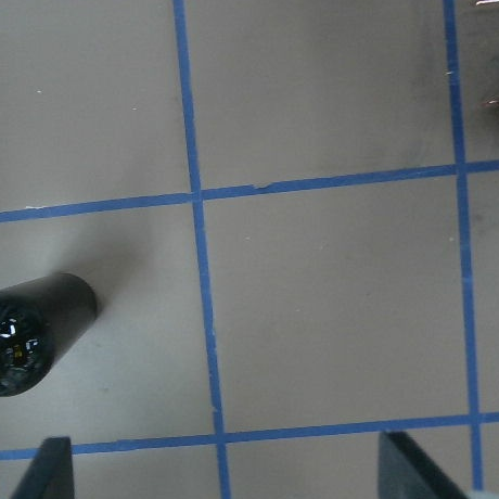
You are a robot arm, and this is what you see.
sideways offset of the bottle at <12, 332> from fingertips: Left: 4.9 in.
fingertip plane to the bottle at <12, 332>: 6.5 in.
